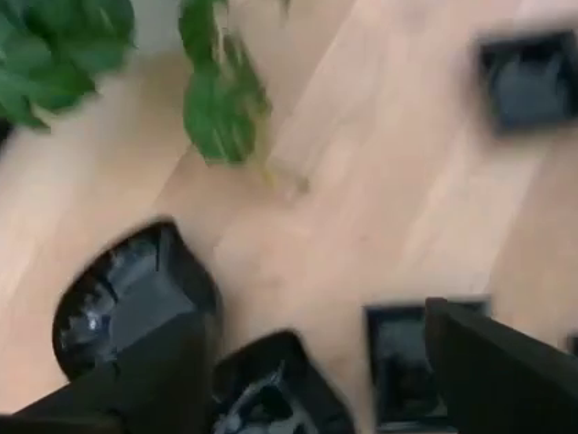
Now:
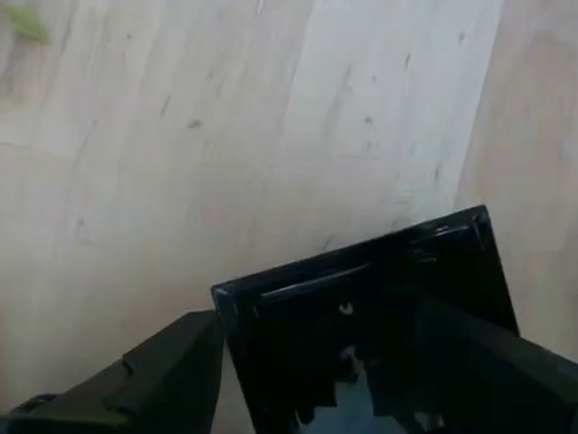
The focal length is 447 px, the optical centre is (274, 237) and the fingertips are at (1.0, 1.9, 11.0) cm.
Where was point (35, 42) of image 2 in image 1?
[305, 192]
